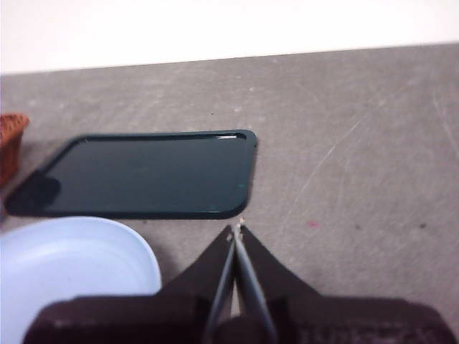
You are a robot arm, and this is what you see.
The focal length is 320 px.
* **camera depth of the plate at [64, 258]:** 0.287 m
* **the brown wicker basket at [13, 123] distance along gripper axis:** 0.264 m
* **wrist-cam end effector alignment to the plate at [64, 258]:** Left 0.151 m, then down 0.103 m
